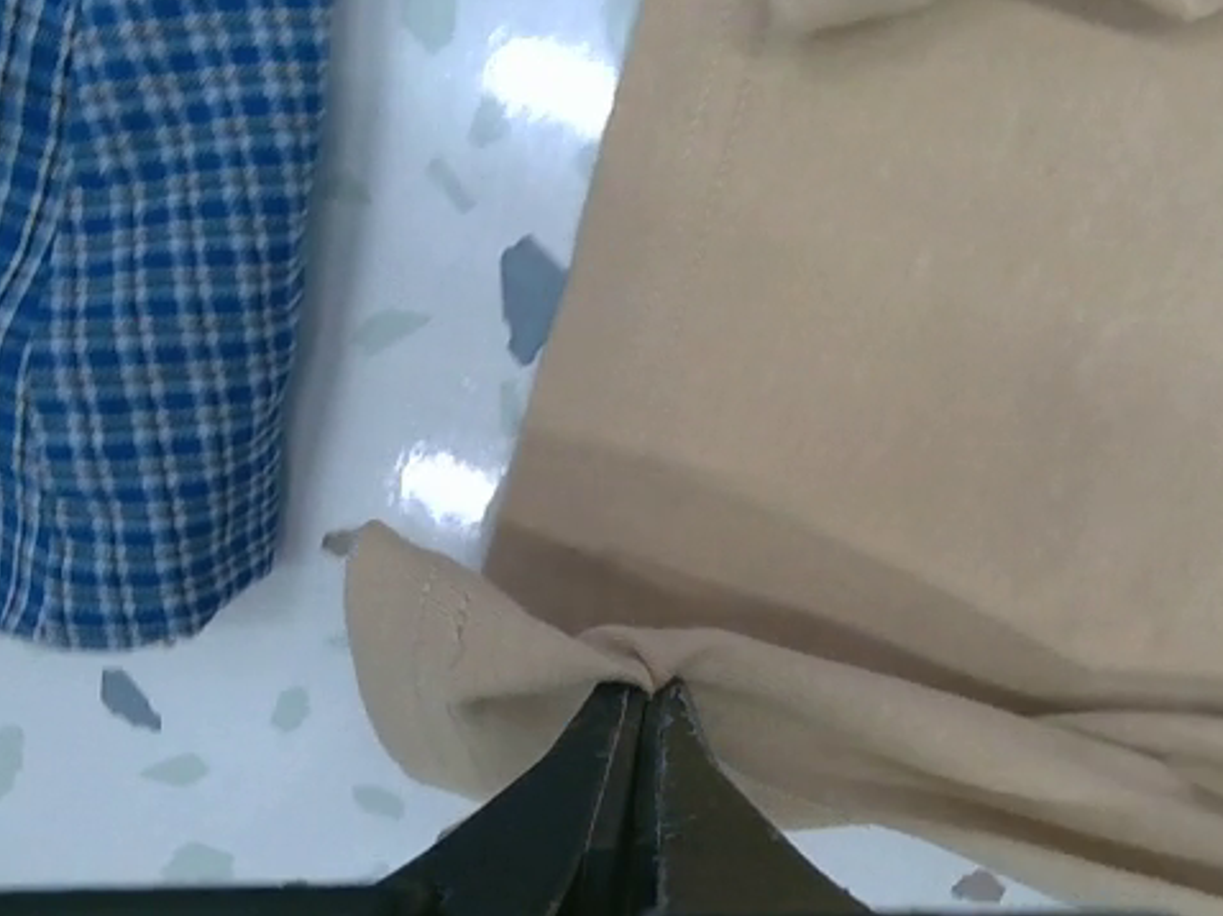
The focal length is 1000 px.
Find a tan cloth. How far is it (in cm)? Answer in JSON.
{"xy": [1024, 362], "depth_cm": 17.3}
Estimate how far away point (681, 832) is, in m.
0.09
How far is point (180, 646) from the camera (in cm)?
20.2
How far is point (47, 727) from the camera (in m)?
0.21
